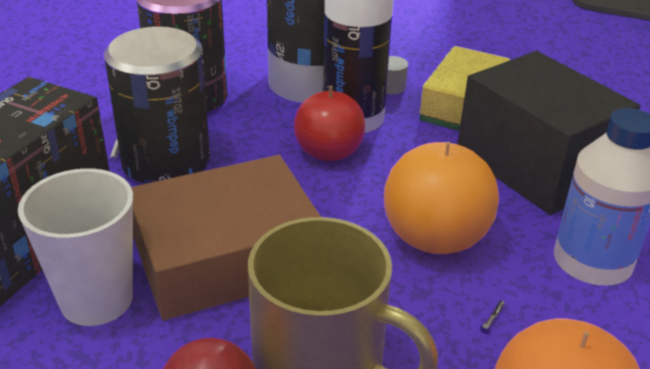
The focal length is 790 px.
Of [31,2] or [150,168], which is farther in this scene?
[31,2]

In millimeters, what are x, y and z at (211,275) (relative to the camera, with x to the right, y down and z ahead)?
(-75, 60, 521)

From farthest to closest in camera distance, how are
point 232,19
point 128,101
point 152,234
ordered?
point 232,19, point 128,101, point 152,234

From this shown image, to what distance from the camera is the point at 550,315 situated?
0.540 metres

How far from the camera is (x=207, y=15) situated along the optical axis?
2.213ft

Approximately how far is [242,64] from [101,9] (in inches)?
8.42

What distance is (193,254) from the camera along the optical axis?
0.513 metres

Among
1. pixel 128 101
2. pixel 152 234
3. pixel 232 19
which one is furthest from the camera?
pixel 232 19

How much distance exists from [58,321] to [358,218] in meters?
0.232

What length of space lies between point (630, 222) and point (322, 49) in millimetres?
317

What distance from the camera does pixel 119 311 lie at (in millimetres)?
526

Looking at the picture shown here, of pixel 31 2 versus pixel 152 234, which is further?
pixel 31 2

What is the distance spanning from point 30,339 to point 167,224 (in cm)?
11.4

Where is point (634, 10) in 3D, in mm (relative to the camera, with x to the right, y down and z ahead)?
(356, -200, 918)

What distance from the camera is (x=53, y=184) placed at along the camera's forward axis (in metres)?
0.510

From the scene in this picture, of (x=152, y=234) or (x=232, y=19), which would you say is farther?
(x=232, y=19)

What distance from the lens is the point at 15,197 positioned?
516 mm

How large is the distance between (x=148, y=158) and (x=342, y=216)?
15.9 centimetres

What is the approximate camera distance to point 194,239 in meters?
0.525

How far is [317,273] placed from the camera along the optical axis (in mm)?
502

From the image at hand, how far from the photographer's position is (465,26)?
0.896 meters

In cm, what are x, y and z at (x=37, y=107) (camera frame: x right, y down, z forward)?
(-20.0, -5.3, 54.8)

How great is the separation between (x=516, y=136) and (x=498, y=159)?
3.3 centimetres
